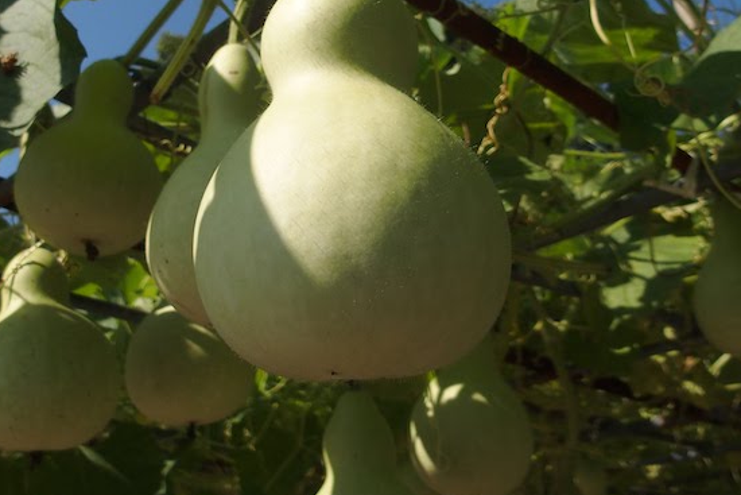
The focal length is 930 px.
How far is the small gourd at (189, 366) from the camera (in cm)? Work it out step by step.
Edge pixels: (132, 335), (244, 406)
True size: about 17.0 cm
Size in the image = sqrt((244 - 132)^2 + (406 - 335)^2) = 133 px
Distance = focal length * true size / size in the image = 930 * 17.0 / 133 = 118.9 cm
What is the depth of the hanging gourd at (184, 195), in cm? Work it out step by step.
Edge pixels: (239, 42), (179, 312)
True size: about 21.4 cm
Size in the image = sqrt((239 - 179)^2 + (312 - 42)^2) = 277 px
Distance = focal length * true size / size in the image = 930 * 21.4 / 277 = 71.8 cm
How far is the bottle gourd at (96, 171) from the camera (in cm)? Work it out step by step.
Edge pixels: (95, 61), (95, 257)
True size: about 20.3 cm
Size in the image = 257 - 61 = 196 px
Distance = focal length * true size / size in the image = 930 * 20.3 / 196 = 96.3 cm
